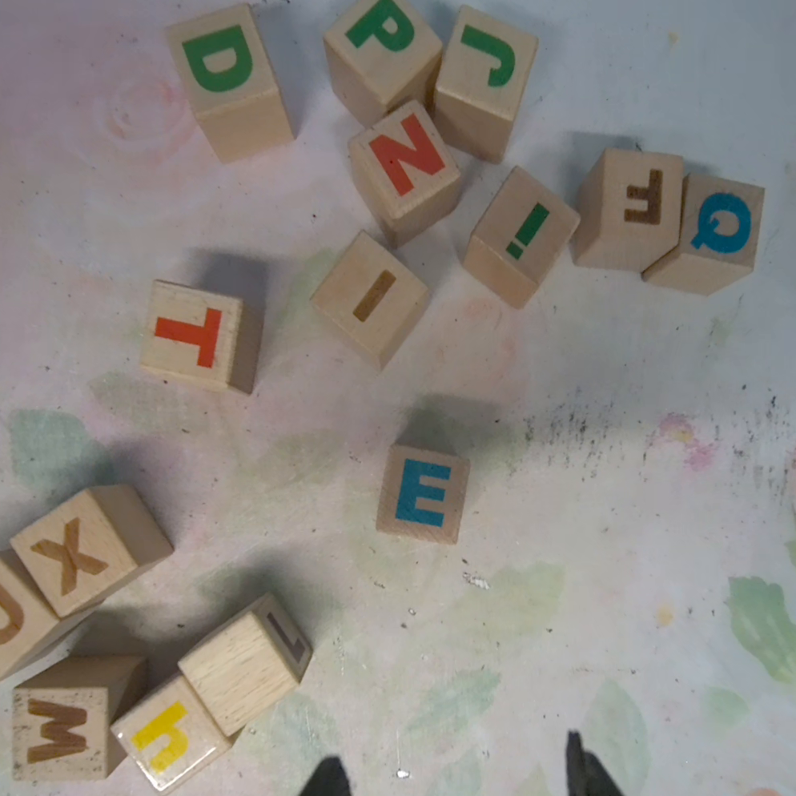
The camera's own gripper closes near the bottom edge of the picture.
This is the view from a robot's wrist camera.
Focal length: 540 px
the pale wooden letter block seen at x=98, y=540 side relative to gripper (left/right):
left
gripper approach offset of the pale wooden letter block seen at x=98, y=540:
86 mm
